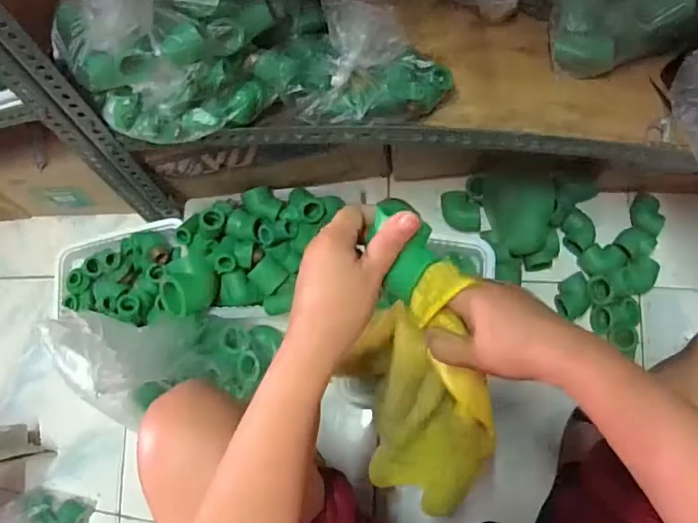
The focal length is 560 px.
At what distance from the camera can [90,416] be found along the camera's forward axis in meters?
0.875

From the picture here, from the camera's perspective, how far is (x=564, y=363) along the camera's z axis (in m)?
0.349

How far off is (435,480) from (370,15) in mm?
503

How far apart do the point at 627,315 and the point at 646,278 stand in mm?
82

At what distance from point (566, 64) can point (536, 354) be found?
17.02 inches

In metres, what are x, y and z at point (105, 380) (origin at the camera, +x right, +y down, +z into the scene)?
(-0.266, 0.127, 0.556)

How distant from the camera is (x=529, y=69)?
2.120 feet

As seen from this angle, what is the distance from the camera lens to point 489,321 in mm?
369

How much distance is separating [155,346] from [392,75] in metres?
0.419

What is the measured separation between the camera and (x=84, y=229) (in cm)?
100.9

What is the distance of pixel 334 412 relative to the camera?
778 millimetres

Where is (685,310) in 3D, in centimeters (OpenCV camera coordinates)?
(57.6, 6.7, 82.4)

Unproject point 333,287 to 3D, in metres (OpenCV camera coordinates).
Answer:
(-0.010, 0.018, 0.378)

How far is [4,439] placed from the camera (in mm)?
732

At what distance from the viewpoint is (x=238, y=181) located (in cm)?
81.8

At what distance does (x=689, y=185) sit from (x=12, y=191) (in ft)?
4.008

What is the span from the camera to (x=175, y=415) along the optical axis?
1.365 ft
